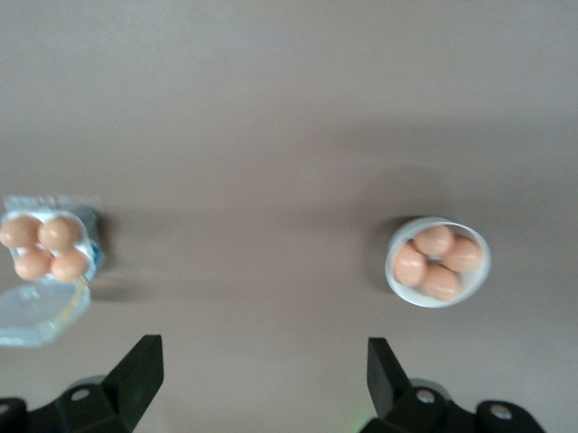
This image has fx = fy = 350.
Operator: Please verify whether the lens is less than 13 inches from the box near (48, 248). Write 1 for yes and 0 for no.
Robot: 0
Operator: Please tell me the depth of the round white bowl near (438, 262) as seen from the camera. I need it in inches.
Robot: 17.7 inches.
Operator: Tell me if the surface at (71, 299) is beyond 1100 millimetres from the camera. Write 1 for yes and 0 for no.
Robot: 0
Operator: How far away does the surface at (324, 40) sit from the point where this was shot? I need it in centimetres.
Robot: 37.3 centimetres.
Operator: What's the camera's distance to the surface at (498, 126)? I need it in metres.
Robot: 0.402 metres.
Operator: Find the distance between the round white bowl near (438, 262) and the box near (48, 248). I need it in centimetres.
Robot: 49.2 centimetres.
